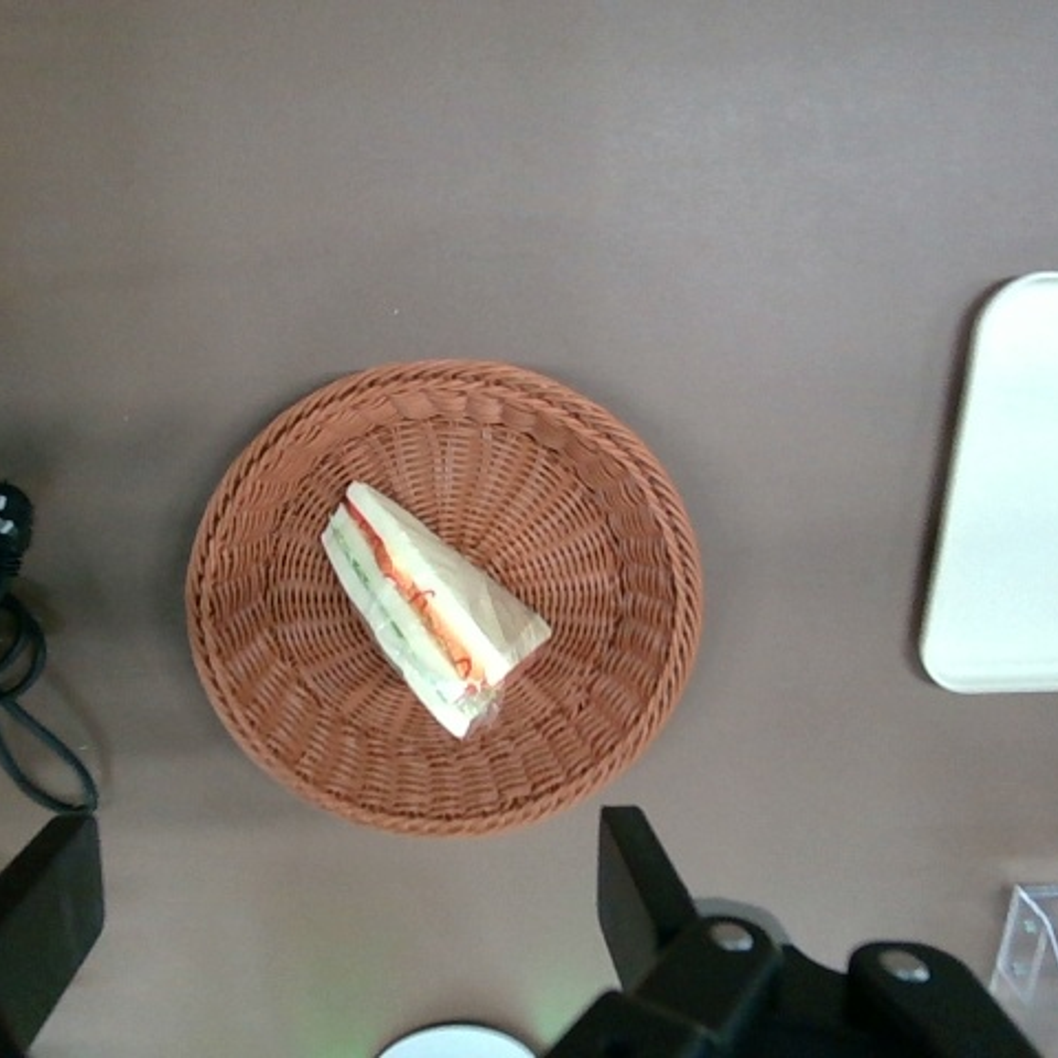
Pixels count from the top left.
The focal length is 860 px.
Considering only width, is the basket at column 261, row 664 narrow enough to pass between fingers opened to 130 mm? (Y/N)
N
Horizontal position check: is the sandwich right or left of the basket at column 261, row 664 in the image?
right
